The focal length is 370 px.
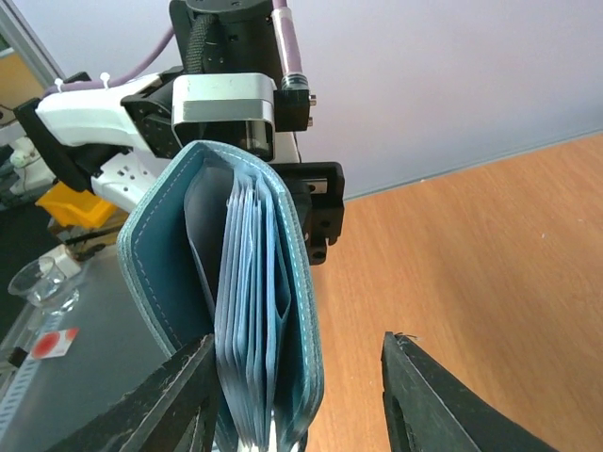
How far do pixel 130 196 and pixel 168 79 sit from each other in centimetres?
18.4

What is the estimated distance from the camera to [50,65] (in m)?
0.62

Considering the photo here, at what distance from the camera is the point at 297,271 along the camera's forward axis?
9.3 cm

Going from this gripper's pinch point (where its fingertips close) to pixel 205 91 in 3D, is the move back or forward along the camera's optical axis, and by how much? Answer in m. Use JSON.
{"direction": "forward", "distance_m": 0.055}

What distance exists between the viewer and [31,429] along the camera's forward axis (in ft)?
1.82

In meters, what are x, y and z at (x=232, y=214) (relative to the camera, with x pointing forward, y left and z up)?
(0.105, 0.019, 0.003)

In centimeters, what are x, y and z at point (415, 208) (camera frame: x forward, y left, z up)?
(66.7, -20.9, 2.7)

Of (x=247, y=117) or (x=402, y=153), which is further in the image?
(x=402, y=153)

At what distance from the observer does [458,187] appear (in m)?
0.67

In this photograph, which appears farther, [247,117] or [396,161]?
[396,161]

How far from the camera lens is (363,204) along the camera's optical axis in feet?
2.34

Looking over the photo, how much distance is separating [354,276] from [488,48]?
18.09 inches

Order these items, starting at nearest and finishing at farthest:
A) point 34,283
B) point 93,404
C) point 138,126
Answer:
1. point 138,126
2. point 93,404
3. point 34,283

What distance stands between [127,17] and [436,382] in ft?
2.27

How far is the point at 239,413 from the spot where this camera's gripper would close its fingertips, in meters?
0.02

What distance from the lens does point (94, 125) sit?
0.37 metres

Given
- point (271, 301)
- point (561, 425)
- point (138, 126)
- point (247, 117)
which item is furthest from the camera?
point (561, 425)

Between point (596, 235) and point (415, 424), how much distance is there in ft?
1.97

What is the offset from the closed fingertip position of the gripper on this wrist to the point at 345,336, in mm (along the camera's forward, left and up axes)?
(425, -65, -126)

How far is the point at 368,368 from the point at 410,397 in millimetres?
435

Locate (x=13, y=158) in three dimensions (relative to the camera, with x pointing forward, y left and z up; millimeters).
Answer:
(1171, 912, 207)

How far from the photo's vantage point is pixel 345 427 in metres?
0.43

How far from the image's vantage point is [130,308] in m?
0.69

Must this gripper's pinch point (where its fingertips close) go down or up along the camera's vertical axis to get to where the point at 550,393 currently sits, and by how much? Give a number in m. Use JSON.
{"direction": "down", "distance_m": 0.151}

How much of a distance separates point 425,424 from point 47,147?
495mm

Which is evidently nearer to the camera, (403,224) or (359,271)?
(359,271)

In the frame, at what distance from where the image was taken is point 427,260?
22.65 inches
